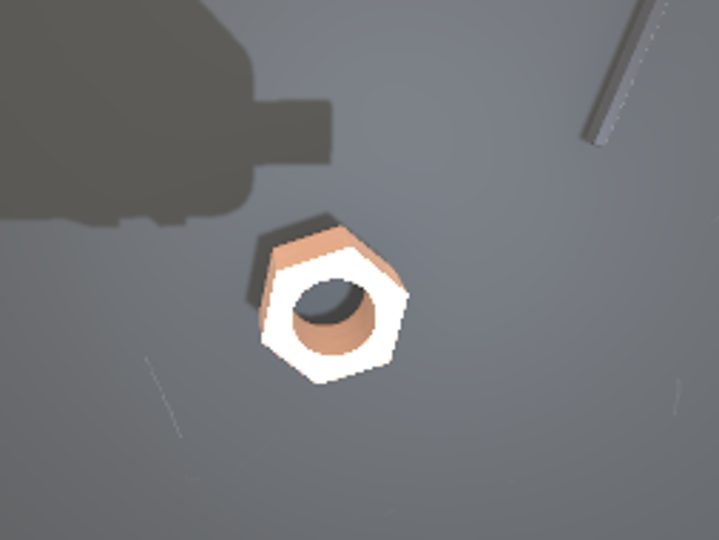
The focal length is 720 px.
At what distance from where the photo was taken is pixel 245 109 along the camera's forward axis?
170 mm

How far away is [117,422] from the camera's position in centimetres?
19.6

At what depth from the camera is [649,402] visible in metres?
0.220

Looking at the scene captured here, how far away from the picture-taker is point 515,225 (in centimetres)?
19.3

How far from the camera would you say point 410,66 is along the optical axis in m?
0.174
